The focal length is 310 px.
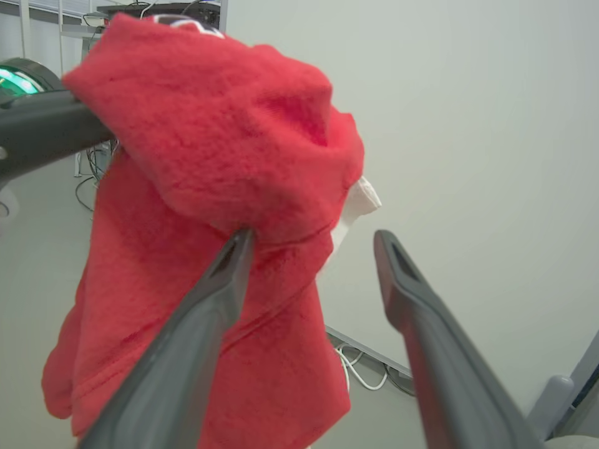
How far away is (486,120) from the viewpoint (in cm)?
53.1

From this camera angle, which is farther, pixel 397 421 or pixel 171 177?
pixel 397 421

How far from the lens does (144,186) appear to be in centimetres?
11.8

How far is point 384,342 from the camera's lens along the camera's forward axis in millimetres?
767

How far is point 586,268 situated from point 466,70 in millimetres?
415

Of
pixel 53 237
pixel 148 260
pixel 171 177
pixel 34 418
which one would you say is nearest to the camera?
pixel 171 177

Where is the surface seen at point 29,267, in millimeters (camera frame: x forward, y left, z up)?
(1030, 898, -142)

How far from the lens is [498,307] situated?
59.4cm

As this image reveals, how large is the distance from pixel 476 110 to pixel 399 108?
0.146 meters

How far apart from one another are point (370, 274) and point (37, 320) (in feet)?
2.937

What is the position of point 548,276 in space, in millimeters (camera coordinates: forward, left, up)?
(532, -463, -97)

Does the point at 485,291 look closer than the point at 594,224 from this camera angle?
No

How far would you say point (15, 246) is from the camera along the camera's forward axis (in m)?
1.129

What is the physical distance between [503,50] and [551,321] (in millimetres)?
508

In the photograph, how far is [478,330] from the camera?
62.6 centimetres

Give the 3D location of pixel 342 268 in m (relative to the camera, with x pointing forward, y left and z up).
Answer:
(0.784, -0.111, -0.114)

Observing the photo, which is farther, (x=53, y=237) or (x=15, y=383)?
(x=53, y=237)

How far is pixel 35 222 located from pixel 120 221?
1.572 meters

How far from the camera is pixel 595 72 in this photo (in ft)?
1.406

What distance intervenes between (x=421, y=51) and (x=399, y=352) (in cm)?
67.8

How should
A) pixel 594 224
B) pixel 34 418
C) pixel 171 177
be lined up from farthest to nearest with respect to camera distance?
pixel 34 418 → pixel 594 224 → pixel 171 177

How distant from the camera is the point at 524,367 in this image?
59.1cm

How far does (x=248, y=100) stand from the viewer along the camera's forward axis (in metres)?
0.091
